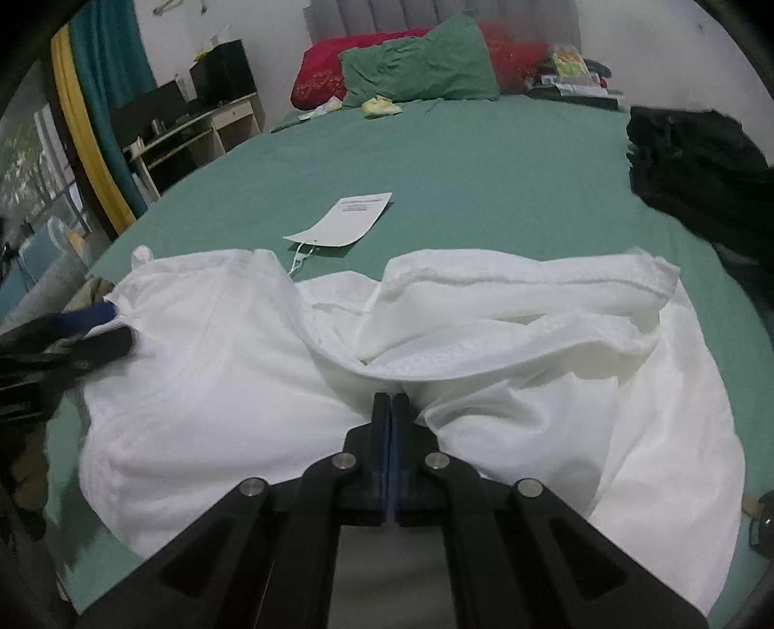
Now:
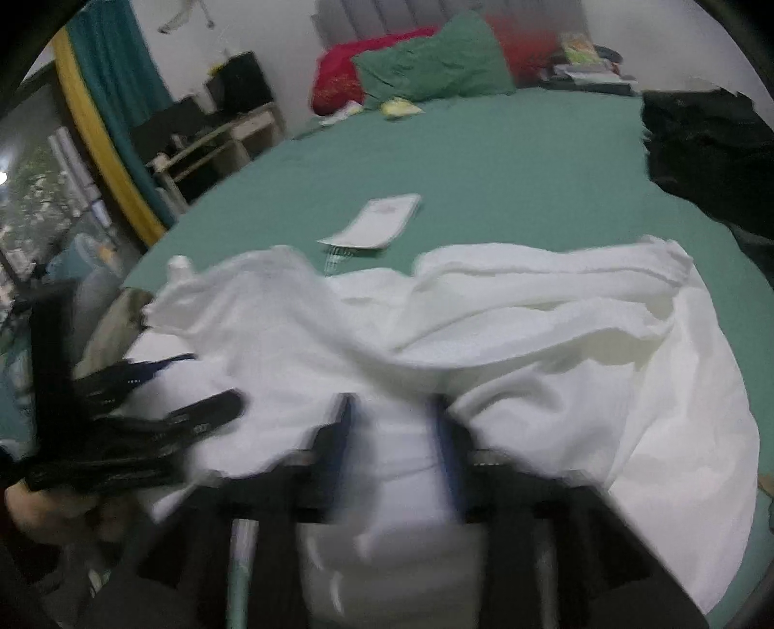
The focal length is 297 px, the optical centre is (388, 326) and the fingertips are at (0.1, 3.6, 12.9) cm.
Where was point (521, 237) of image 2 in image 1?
[503, 244]
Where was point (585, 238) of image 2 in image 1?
[570, 247]
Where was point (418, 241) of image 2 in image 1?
[387, 242]
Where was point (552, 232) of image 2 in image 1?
[533, 239]
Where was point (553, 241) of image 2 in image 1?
[536, 249]
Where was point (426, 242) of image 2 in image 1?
[397, 244]
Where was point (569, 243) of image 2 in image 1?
[552, 251]
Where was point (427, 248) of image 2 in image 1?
[399, 252]
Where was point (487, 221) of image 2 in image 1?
[463, 224]
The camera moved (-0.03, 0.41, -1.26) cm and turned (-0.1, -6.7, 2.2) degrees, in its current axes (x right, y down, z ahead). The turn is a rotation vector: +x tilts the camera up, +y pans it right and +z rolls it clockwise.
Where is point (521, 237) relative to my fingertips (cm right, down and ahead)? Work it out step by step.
In image 1: (503, 244)
Lens distortion: too large to triangulate
Estimated depth ≈ 21.1 cm
Right of the camera ≈ 10.5 cm
Down from the camera ≈ -7.1 cm
From the fingertips = (right, down, depth) - fingertips = (10.5, -7.1, 21.1) - (0.1, 3.6, 12.9) = (10.4, -10.7, 8.2) cm
If I closed now, would that point be between the fingertips? no
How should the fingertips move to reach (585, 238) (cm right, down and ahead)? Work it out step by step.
In image 1: (570, 247)
Lens distortion: too large to triangulate
Estimated depth ≈ 19.3 cm
Right of the camera ≈ 15.9 cm
Down from the camera ≈ -7.1 cm
From the fingertips = (right, down, depth) - fingertips = (15.9, -7.1, 19.3) - (0.1, 3.6, 12.9) = (15.8, -10.7, 6.4) cm
If I closed now, would that point be between the fingertips? no
